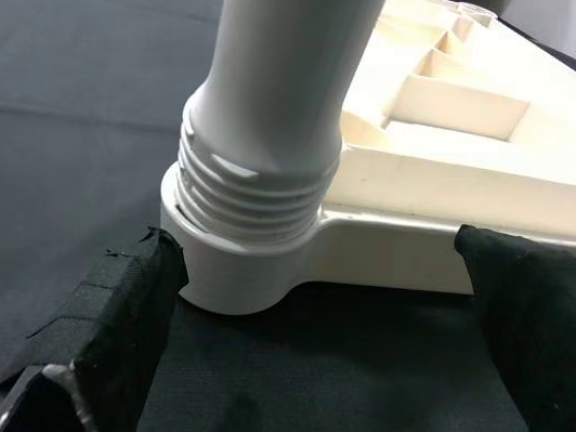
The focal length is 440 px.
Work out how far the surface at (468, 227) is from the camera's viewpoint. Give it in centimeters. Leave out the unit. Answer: 10.5
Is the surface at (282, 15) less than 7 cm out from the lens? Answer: no
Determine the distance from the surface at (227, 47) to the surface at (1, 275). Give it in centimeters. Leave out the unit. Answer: 10.6
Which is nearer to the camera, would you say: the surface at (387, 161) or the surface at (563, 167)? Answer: surface at (387, 161)
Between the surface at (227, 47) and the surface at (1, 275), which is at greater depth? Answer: surface at (1, 275)
